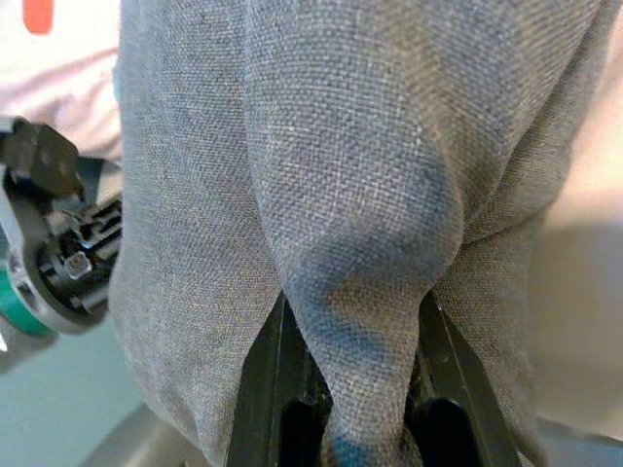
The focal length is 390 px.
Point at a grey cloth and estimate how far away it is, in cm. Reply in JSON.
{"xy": [353, 155], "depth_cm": 5.9}
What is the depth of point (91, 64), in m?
0.377
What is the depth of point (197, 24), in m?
0.085
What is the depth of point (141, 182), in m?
0.116
